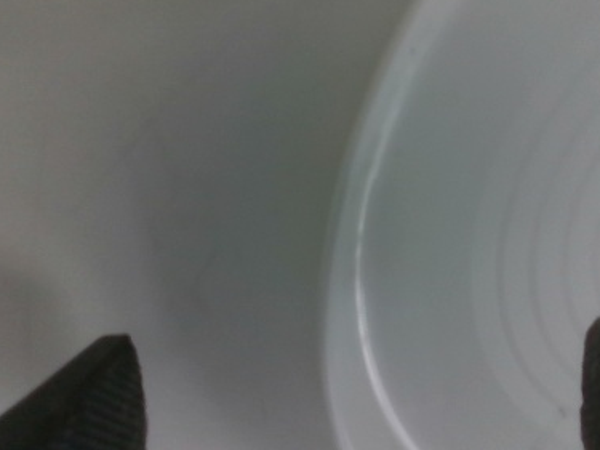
Is the white bowl at x=599, y=152 left or right of the robot hand? right
From the tips of the fingers, how far forward along the approach axis is the white bowl at x=599, y=152 (mm)? Leave out the unit. 39
Please tell me how far I should go up or down in the tool frame to center on the white bowl at x=599, y=152. Measure in mm. up: 29
